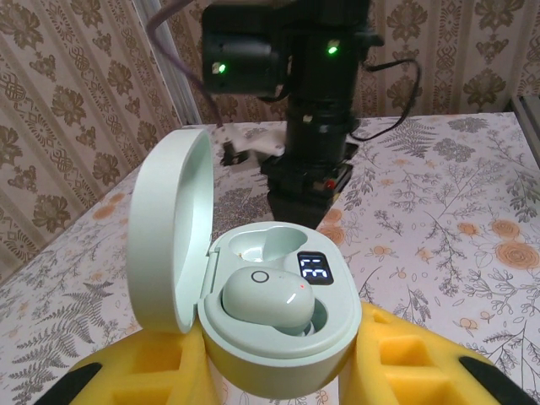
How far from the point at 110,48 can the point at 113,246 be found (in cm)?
42.8

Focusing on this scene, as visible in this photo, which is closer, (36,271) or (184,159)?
(184,159)

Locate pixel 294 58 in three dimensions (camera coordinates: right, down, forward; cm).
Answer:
(1.7, -11.6, 26.4)

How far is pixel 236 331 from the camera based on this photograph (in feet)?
0.222

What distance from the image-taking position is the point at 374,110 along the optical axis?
0.712 meters

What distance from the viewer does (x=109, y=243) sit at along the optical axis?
0.506 m

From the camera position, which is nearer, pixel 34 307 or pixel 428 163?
pixel 34 307

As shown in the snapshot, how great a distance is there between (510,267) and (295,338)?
0.361 metres

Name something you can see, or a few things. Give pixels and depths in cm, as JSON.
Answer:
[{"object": "mint-green charging case", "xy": [278, 325], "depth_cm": 7.0}]

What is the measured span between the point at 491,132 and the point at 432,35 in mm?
207

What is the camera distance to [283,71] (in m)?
0.263

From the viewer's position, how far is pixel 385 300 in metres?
0.333

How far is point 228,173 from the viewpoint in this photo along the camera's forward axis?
23.70 inches

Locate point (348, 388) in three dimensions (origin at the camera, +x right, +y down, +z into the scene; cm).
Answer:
(1.5, 3.7, 6.6)

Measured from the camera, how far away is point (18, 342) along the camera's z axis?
1.268 ft

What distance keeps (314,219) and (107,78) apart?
23.12 inches

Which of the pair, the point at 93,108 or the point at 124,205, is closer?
the point at 124,205

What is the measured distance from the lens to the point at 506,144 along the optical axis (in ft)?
1.626
